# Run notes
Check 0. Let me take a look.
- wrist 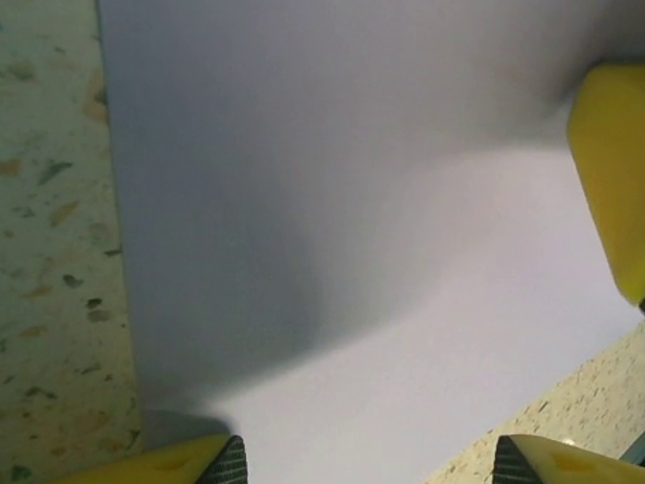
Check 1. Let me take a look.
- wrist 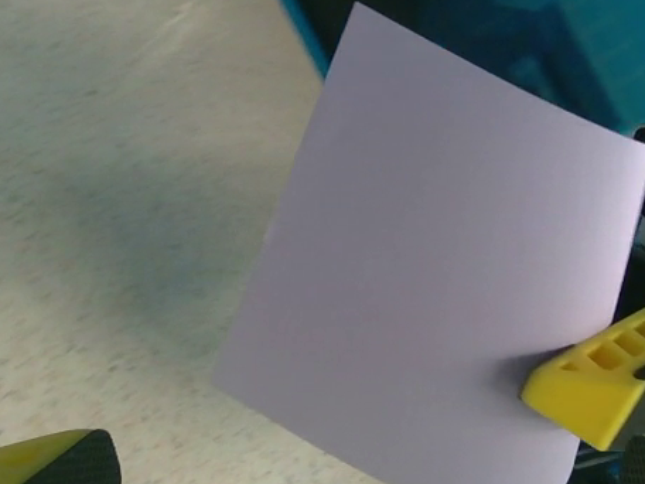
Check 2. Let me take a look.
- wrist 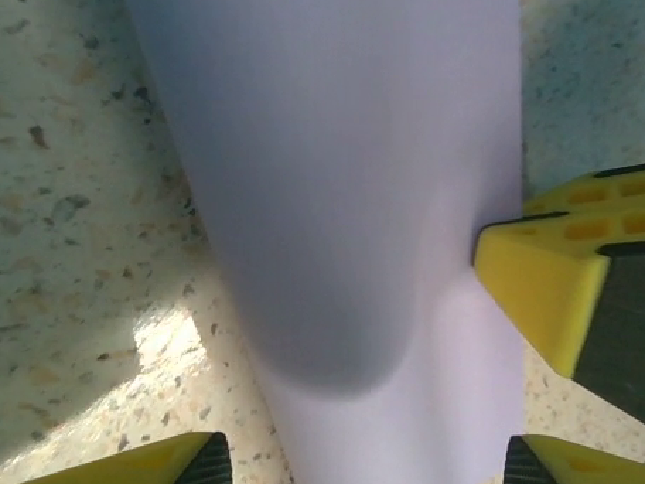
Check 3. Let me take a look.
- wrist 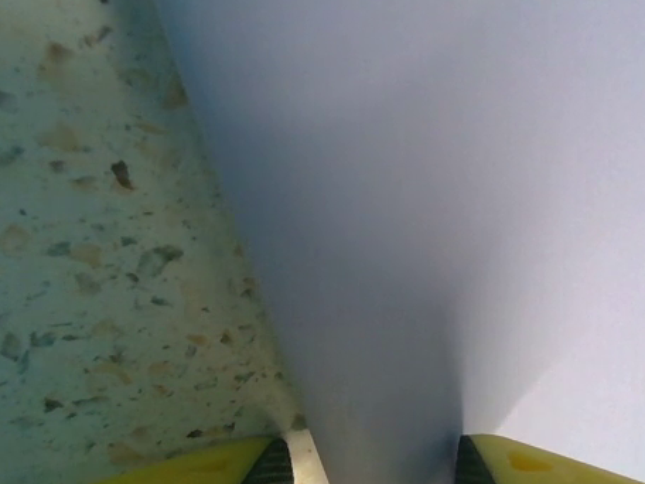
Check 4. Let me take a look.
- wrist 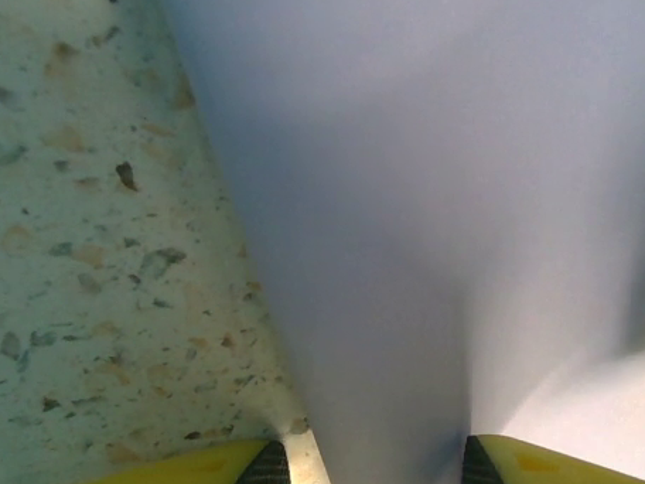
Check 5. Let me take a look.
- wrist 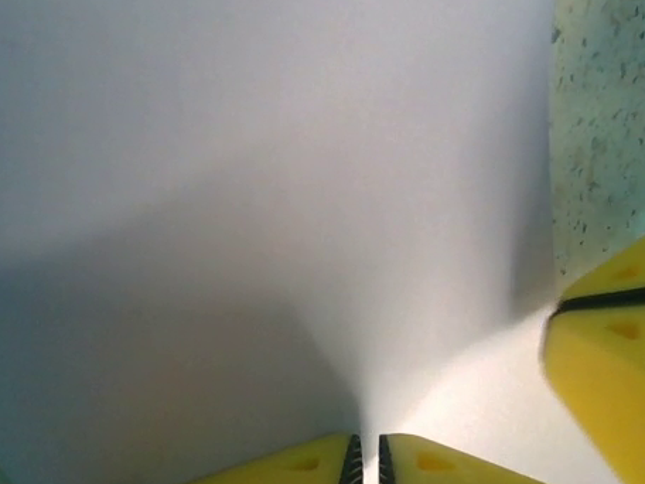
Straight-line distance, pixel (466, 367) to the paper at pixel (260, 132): 6.4 centimetres.
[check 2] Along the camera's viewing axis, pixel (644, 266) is 11.0 centimetres out.
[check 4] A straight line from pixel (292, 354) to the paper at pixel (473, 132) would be 4.4 centimetres long.
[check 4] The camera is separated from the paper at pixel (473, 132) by 8.3 centimetres.
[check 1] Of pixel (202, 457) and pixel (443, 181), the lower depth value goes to pixel (443, 181).
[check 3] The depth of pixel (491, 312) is 9.5 centimetres.
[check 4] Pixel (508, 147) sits 8.6 centimetres from the camera.
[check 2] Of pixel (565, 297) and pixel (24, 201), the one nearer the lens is pixel (24, 201).
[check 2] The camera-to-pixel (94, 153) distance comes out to 9.5 centimetres.
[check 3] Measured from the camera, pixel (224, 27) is 6.8 centimetres away.
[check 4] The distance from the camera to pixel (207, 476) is 7.3 centimetres.
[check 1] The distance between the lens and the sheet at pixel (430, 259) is 18.4 centimetres.
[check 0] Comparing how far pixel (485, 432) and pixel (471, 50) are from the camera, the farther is pixel (485, 432).
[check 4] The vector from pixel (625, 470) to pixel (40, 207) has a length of 13.6 centimetres.
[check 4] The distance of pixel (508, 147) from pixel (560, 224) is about 1.9 centimetres.
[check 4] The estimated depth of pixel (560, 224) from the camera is 9.4 centimetres.
